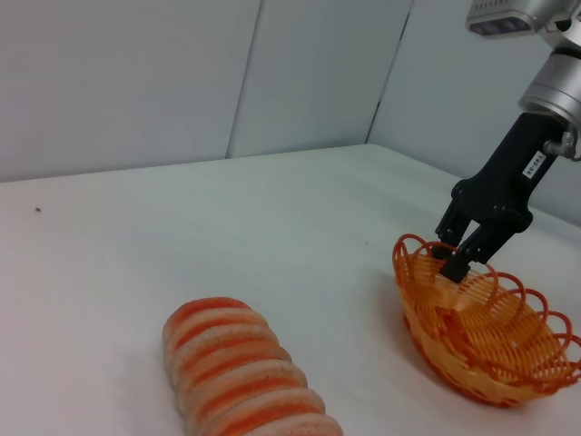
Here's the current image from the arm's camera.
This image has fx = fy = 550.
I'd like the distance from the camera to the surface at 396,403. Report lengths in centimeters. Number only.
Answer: 32.9
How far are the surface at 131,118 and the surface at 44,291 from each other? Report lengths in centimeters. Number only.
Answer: 23.5
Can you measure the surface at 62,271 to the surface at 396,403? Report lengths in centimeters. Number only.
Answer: 22.4
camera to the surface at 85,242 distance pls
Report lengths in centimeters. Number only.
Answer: 39.8
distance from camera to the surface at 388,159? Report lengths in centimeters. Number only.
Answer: 89.4
